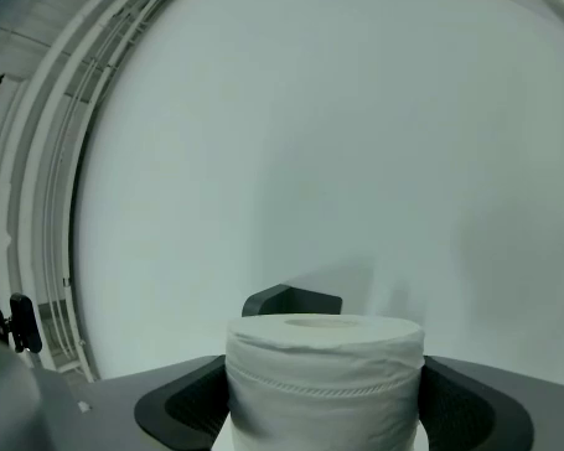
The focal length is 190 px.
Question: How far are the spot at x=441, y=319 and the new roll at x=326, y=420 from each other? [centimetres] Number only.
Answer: 21.7

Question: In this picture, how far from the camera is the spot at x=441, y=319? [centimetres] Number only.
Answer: 16.0

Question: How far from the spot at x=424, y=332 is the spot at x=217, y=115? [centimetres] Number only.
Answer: 44.4

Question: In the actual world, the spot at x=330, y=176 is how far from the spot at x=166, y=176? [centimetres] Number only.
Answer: 29.8

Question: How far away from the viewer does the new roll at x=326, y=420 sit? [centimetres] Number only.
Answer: 4.8

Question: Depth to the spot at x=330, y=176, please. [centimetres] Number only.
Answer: 22.7

